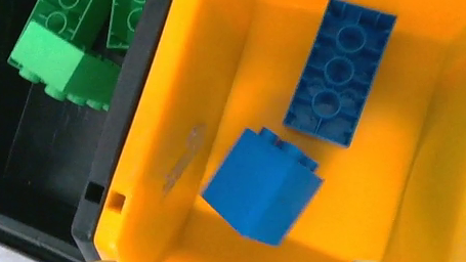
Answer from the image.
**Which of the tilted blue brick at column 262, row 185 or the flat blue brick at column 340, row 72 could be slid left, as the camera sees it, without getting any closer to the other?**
the tilted blue brick

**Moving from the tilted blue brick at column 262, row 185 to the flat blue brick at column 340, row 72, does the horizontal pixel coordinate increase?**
yes

